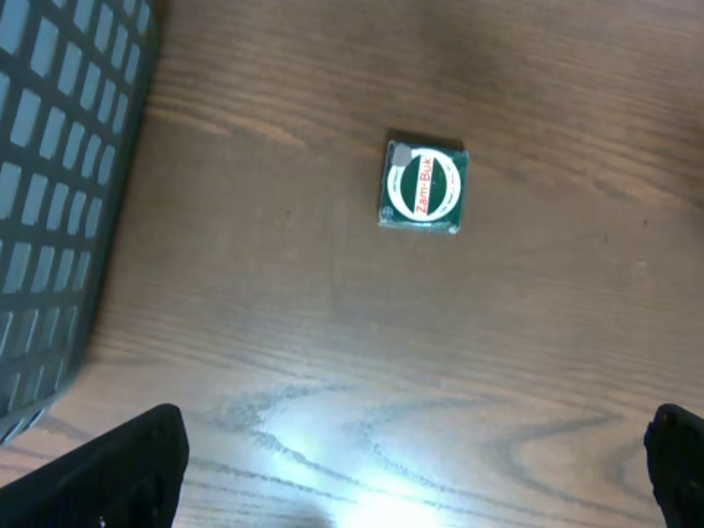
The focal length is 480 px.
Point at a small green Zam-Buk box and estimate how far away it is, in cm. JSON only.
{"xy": [427, 169], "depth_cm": 36.3}
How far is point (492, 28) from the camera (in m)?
0.402
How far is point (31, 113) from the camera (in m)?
0.230
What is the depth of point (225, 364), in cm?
36.3
